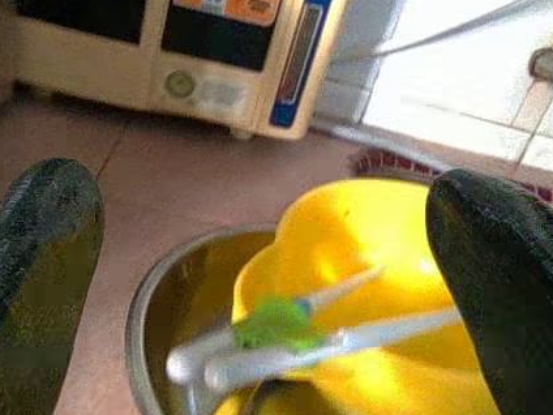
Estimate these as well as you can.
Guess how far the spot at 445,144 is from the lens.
~58.9 centimeters

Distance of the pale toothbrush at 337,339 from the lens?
~16.1 centimeters

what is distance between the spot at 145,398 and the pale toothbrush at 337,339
~5.9 centimeters

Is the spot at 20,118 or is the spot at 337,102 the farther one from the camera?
the spot at 337,102

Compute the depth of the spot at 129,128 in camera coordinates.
~37.7 centimeters

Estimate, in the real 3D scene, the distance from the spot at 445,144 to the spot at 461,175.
~51.3 centimeters

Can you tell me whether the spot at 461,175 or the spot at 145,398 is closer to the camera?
the spot at 461,175

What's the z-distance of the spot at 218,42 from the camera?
~34.8 centimeters

